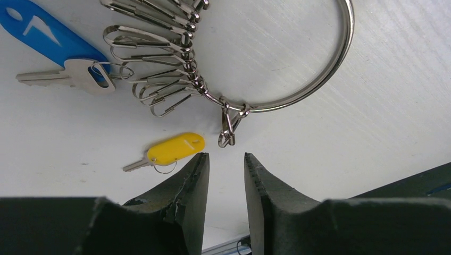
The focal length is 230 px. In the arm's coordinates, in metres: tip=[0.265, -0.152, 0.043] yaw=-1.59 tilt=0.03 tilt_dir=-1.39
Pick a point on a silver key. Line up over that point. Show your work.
Silver key: at (75, 77)
Spot straight below the gripper: (225, 134)
Gap right in the image ≈ -0.080 m
Gap up in the image ≈ 0.049 m
Image right, in the arm's axes = (cos(yaw), sin(yaw)) = (cos(-1.59), sin(-1.59)) = (-0.019, -1.000)
Image up, in the arm's axes = (-sin(yaw), cos(yaw)) = (1.000, -0.019)
Move = gap right × image right + gap up × image up = -0.080 × (-0.019, -1.000) + 0.049 × (1.000, -0.019) = (0.051, 0.079) m
Goal = tip + move = (0.265, -0.152) + (0.051, 0.079) = (0.316, -0.073) m
Distance to move = √(0.051² + 0.079²) = 0.094 m
Lined up to begin with (within 0.02 m)? 0.094 ≥ 0.02, so no
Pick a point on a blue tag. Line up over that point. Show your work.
Blue tag: at (38, 30)
Spot straight below the gripper: (225, 134)
Gap right in the image ≈ -0.084 m
Gap up in the image ≈ 0.075 m
Image right, in the arm's axes = (cos(yaw), sin(yaw)) = (cos(-1.59), sin(-1.59)) = (-0.019, -1.000)
Image up, in the arm's axes = (-sin(yaw), cos(yaw)) = (1.000, -0.019)
Move = gap right × image right + gap up × image up = -0.084 × (-0.019, -1.000) + 0.075 × (1.000, -0.019) = (0.077, 0.083) m
Goal = tip + move = (0.265, -0.152) + (0.077, 0.083) = (0.342, -0.069) m
Distance to move = √(0.077² + 0.083²) = 0.113 m
Lined up to begin with (within 0.02 m)? 0.113 ≥ 0.02, so no
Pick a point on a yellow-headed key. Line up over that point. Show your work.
Yellow-headed key: at (177, 148)
Spot straight below the gripper: (225, 134)
Gap right in the image ≈ -0.037 m
Gap up in the image ≈ -0.020 m
Image right, in the arm's axes = (cos(yaw), sin(yaw)) = (cos(-1.59), sin(-1.59)) = (-0.019, -1.000)
Image up, in the arm's axes = (-sin(yaw), cos(yaw)) = (1.000, -0.019)
Move = gap right × image right + gap up × image up = -0.037 × (-0.019, -1.000) + (-0.020) × (1.000, -0.019) = (-0.019, 0.037) m
Goal = tip + move = (0.265, -0.152) + (-0.019, 0.037) = (0.246, -0.115) m
Distance to move = √((-0.019)² + 0.037²) = 0.042 m
Lined up to begin with (within 0.02 m)? 0.042 ≥ 0.02, so no
